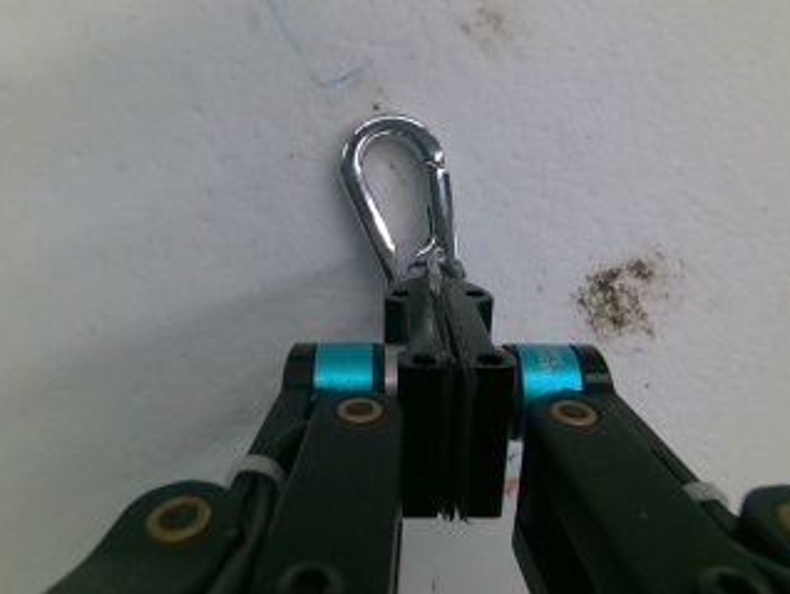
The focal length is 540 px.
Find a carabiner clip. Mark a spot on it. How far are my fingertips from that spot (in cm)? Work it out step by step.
Where the fingertips would meet: at (426, 334), depth ≈ 11.4 cm
Carabiner clip: at (393, 125), depth ≈ 12.1 cm
Ahead = object depth - fingertip depth = 12.1 - 11.4 = 0.7 cm
Right of the fingertips ≈ -0.7 cm
Down from the fingertips ≈ -4.6 cm
Total distance = √(ahead² + right² + down²) = √(0.7² + (-0.7)² + (-4.6)²) = 4.7 cm
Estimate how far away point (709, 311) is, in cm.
13.8
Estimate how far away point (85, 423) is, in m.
0.116
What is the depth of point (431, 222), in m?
0.125
